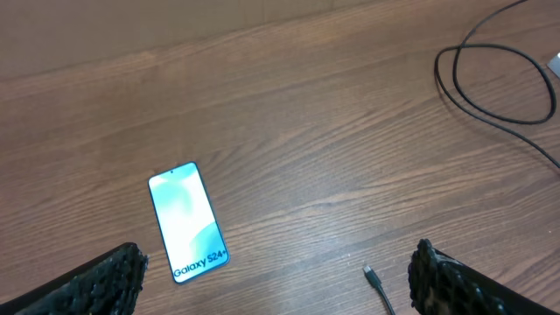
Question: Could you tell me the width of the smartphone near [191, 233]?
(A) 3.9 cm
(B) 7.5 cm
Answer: B

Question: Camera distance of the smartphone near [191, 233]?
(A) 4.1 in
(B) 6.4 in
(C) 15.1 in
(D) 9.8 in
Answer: C

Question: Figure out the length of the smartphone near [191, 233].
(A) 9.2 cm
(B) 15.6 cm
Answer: B

